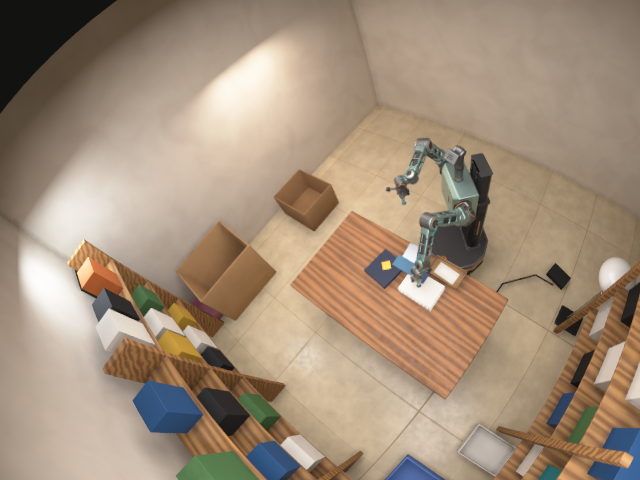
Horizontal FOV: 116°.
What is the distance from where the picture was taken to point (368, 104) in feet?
13.316

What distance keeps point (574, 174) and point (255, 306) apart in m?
3.825

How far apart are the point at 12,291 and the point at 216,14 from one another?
8.038 ft

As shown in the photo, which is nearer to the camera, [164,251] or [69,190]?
[69,190]

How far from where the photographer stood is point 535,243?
260.3 cm

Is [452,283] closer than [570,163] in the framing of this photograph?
Yes

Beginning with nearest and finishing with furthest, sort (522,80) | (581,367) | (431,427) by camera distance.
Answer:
1. (581,367)
2. (431,427)
3. (522,80)

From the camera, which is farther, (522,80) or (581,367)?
(522,80)

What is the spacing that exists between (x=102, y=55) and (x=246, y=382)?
8.384 feet

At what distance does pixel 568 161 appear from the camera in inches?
102.88

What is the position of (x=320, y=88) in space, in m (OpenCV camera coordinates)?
(0.006, -1.711, 3.295)

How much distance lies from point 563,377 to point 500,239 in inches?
62.08

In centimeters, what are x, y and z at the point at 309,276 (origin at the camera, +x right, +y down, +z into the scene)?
(-7.7, 26.9, 231.9)

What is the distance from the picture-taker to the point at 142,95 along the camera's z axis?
1.975m

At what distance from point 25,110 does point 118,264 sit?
1338 mm

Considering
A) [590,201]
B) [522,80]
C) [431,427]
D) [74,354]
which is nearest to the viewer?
[74,354]

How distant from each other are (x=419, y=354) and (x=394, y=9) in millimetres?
3263

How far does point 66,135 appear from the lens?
5.453ft

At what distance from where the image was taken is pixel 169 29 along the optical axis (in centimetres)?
183.8

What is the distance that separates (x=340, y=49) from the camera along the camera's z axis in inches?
125.59

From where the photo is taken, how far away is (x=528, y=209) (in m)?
2.788

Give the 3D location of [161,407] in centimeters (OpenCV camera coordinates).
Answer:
(-63.0, 66.6, 102.6)

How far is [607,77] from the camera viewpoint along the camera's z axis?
1.611 meters
